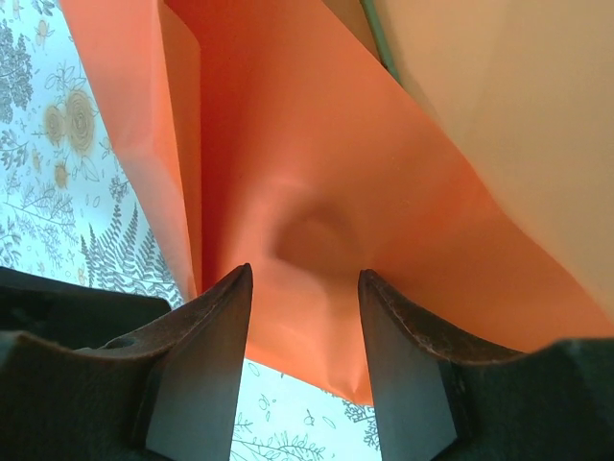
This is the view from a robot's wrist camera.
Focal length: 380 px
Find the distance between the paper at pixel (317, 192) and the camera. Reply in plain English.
I'd estimate 146 millimetres.
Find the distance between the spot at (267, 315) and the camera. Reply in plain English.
I'd estimate 177 millimetres.
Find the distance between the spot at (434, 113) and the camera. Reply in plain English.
I'd estimate 126 millimetres.
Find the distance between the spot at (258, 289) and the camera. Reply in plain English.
I'd estimate 176 millimetres.
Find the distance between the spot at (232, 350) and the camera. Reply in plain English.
I'd estimate 113 millimetres.
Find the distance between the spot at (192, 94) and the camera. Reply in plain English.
I'd estimate 174 millimetres.
